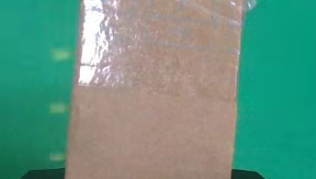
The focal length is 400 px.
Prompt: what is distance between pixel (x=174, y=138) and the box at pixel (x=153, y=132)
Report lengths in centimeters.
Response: Somewhere around 0.7 centimeters.

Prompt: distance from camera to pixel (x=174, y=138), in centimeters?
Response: About 12.2 centimeters from the camera.

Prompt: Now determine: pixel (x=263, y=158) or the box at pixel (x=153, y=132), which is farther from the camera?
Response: My answer is pixel (x=263, y=158).

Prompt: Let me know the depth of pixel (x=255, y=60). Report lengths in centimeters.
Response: Pixel (x=255, y=60) sits about 43.6 centimeters away.

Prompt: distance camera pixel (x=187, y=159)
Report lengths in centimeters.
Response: Roughly 12.2 centimeters from the viewpoint.

